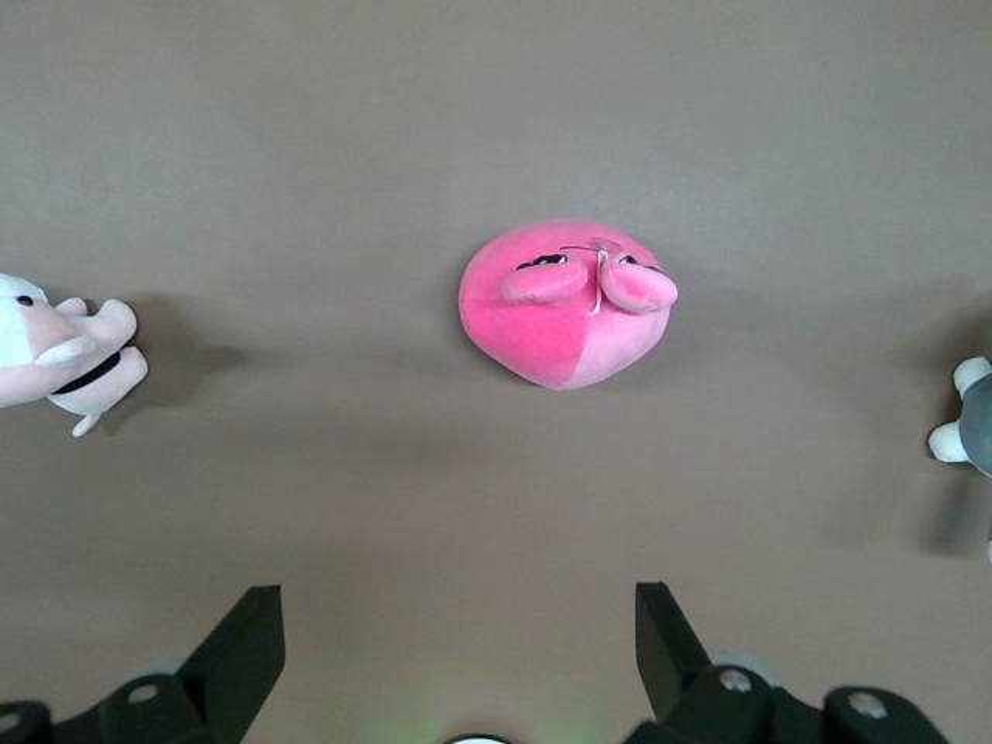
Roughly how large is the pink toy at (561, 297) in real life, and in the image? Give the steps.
Actual span ≈ 17.0 cm
Opposite edges: (485, 247), (645, 353)
Span in pixels = sqrt((645 - 485)^2 + (353 - 247)^2) = 192 px
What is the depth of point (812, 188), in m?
0.588
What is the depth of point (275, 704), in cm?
71.5
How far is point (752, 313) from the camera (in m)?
0.612
